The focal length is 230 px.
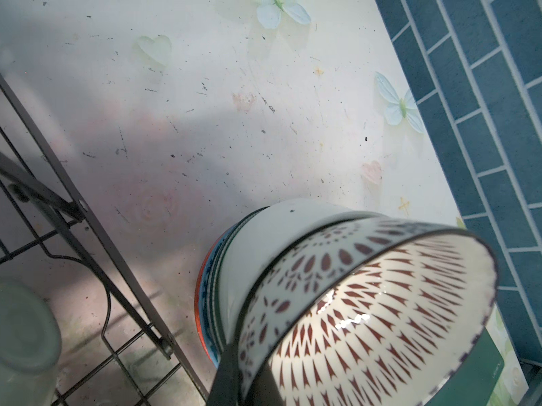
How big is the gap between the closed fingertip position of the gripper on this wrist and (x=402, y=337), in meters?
0.094

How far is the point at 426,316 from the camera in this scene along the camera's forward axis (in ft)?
0.405

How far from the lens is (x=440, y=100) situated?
0.464 m

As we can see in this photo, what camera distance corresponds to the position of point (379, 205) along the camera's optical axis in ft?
1.081

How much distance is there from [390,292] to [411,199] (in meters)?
0.274

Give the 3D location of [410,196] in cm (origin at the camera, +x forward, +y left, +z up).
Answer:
(36.4, -20.0, 0.7)

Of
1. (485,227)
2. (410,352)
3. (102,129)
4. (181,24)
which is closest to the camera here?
(410,352)

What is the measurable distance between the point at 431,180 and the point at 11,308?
0.488m

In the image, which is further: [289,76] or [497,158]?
[497,158]

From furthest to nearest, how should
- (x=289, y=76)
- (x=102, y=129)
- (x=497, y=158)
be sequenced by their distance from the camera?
(x=497, y=158) > (x=289, y=76) > (x=102, y=129)

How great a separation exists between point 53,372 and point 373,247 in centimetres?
15.3

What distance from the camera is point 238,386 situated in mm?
68

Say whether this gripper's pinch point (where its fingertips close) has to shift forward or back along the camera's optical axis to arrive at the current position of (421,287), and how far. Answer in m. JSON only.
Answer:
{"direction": "forward", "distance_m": 0.033}

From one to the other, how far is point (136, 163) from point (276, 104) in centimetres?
17.6

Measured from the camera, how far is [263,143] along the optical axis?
10.54 inches

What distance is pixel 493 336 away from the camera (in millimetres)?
377

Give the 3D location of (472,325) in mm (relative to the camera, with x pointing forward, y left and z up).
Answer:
(112, -90, -52)

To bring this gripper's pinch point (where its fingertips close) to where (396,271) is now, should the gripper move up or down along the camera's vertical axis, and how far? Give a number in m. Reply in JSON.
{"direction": "up", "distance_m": 0.024}

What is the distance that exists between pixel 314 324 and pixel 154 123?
21.3 centimetres

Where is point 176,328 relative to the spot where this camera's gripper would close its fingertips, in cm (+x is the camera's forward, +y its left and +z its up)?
(9.1, 6.8, -4.3)

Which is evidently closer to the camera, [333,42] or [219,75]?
[219,75]

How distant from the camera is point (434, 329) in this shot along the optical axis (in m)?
0.122

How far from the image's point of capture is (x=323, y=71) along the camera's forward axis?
344 millimetres

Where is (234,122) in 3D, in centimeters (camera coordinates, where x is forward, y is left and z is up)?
(25.7, 4.3, 8.3)

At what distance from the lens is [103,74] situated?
0.204 meters

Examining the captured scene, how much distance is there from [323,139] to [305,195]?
8.1 cm

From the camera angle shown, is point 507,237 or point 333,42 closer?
point 333,42
